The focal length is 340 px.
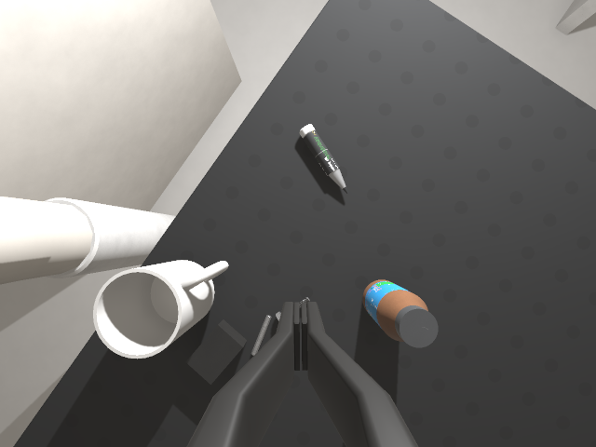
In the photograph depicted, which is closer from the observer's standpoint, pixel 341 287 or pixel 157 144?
pixel 341 287

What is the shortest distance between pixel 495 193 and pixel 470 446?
286 mm

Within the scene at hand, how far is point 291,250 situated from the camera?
390 mm

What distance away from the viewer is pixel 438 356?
0.383 meters

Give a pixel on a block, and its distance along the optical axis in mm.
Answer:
(216, 351), 362 mm

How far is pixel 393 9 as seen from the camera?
0.399 m

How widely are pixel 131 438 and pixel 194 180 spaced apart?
0.900m

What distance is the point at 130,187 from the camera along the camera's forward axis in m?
0.973

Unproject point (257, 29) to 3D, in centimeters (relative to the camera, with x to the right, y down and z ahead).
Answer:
(-14.2, -68.2, 119.3)

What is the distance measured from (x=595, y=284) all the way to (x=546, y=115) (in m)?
0.199

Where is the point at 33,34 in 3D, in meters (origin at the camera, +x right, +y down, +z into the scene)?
(-0.381, -0.272, 0.490)

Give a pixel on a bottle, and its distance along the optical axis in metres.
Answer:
(399,313), 0.273 metres

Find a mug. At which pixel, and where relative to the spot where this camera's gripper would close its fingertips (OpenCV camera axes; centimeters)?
(152, 306), offset (-16.5, 4.8, 22.7)

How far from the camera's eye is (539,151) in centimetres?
39.0

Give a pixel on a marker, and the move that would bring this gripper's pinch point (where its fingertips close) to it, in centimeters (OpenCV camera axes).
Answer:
(322, 155), offset (2.6, -12.2, 22.1)

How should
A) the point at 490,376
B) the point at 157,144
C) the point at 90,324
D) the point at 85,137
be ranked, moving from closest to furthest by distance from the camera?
the point at 490,376 < the point at 85,137 < the point at 157,144 < the point at 90,324

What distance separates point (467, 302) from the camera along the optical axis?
0.385m

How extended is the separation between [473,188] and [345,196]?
14.6 centimetres

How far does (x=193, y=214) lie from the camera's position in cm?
39.3

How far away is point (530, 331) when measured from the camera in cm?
38.2

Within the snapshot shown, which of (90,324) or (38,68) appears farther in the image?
(90,324)
